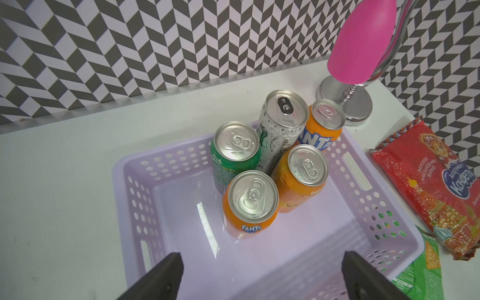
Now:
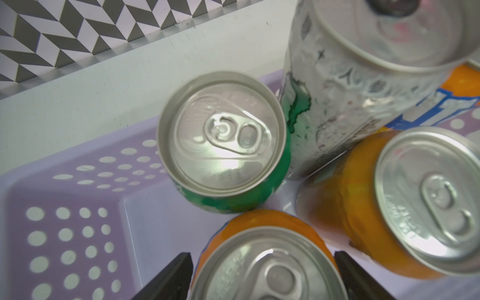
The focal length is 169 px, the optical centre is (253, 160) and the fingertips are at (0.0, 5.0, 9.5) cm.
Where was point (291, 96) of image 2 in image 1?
[261, 131]
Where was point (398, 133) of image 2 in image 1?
[294, 146]
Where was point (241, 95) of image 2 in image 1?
[243, 129]
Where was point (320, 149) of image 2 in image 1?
[272, 152]
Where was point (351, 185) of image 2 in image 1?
[283, 165]
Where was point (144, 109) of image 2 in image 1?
[168, 135]
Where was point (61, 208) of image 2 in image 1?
[136, 181]
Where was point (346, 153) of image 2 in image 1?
[281, 154]
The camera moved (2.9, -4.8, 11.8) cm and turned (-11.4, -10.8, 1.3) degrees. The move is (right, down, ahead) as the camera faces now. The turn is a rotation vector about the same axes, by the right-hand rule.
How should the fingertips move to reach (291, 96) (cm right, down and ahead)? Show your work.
Same point in image 1: (261, 131)
Lens distortion: small
Without the rotation = (261, 131) rotated by (11.4, 10.8, -1.3) degrees = (294, 93)
Parallax in x = 294 − 291 = 3 px, too small to triangulate
Estimated depth ≈ 7.9 cm
Right of the camera ≈ 1.8 cm
Down from the camera ≈ -2.8 cm
Offset = (right, down, depth) − fingertips = (1.8, -2.8, 7.9) − (0.0, 5.0, 9.5) = (1.8, -7.8, -1.6) cm
Between the fingers? no
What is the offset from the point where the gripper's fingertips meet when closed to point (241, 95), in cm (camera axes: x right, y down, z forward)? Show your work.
Same point in image 1: (243, 129)
Lens distortion: small
Without the rotation = (243, 129) rotated by (11.4, 10.8, -1.3) degrees = (274, 92)
Parallax in x = 274 − 241 = 33 px
Pixels from centre = 274 − 253 = 21 px
Depth = (focal length × move right − pixels from centre × move ahead) / parallax = (169 × 2.9 − 21 × 11.8) / 33 = (490.1 − 247.8) / 33 = 242.3 / 33 = 7.3 cm
Right of the camera ≈ -0.5 cm
Down from the camera ≈ -2.6 cm
Offset = (right, down, depth) − fingertips = (-0.5, -2.6, 7.3) − (0.0, 5.0, 9.5) = (-0.5, -7.6, -2.2) cm
Between the fingers? no
